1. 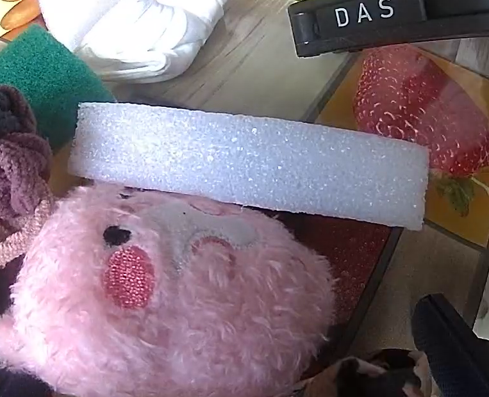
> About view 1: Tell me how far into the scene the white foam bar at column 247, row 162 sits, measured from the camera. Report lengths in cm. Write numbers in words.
Ten centimetres
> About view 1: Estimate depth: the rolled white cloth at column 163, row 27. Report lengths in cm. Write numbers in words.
Fifteen centimetres
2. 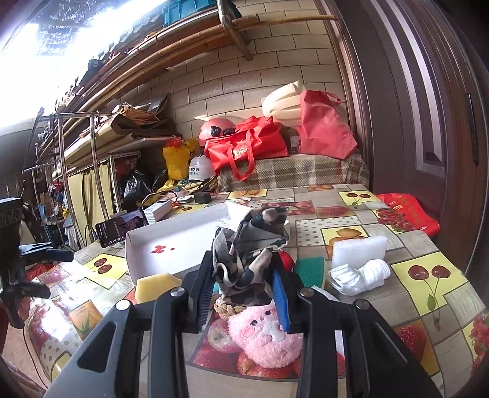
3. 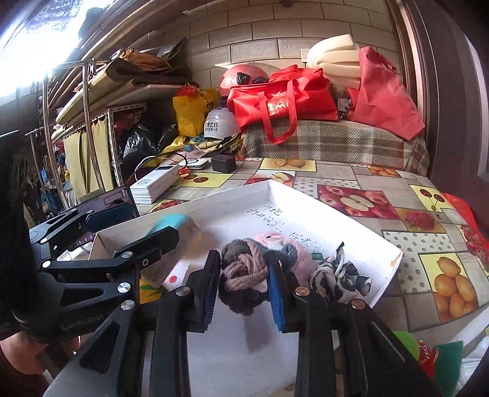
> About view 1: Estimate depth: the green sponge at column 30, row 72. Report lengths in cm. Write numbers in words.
Thirteen centimetres
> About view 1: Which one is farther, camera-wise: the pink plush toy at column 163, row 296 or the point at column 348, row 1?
The point at column 348, row 1
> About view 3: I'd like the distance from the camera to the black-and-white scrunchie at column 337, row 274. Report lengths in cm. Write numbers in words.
Fourteen centimetres
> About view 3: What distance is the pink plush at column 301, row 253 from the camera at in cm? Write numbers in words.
Sixteen centimetres
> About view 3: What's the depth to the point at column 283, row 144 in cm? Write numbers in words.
Sixty-six centimetres
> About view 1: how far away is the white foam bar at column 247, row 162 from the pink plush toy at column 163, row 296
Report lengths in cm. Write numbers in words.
Four centimetres
